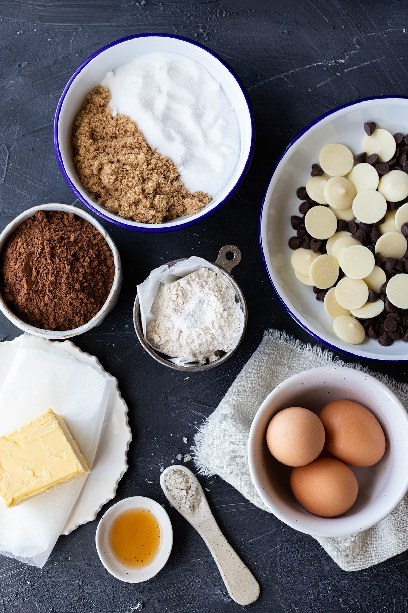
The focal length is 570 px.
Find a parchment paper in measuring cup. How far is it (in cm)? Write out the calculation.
Position in the image: (170, 280)
Edge pixels: (150, 274), (236, 345)
Apparent size = √((236 − 150)² + (345 − 274)²) = 112 px
Physical size ≈ 9.0 cm
Depth = focal length × physical size / apparent size = 570 × 9.0 / 112 = 45.8 cm
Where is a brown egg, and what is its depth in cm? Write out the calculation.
Position in the image: (352, 433)
Edge pixels: (328, 404), (377, 461)
Apparent size = √((377 − 328)² + (461 − 404)²) = 75 px
Physical size ≈ 5.3 cm
Depth = focal length × physical size / apparent size = 570 × 5.3 / 75 = 40.3 cm
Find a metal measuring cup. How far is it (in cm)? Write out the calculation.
Position in the image: (225, 271)
Edge pixels: (159, 361), (241, 255)
Apparent size = √((241 − 159)² + (361 − 255)²) = 134 px
Physical size ≈ 10.7 cm
Depth = focal length × physical size / apparent size = 570 × 10.7 / 134 = 45.5 cm
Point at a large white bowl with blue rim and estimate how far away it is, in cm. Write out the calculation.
Position in the image: (118, 59)
Edge pixels: (55, 111), (252, 124)
Apparent size = √((252 − 55)² + (124 − 111)²) = 197 px
Physical size ≈ 15.2 cm
Depth = focal length × physical size / apparent size = 570 × 15.2 / 197 = 44.0 cm
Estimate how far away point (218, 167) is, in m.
0.45
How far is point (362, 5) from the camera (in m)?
0.49
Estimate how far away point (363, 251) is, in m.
0.46
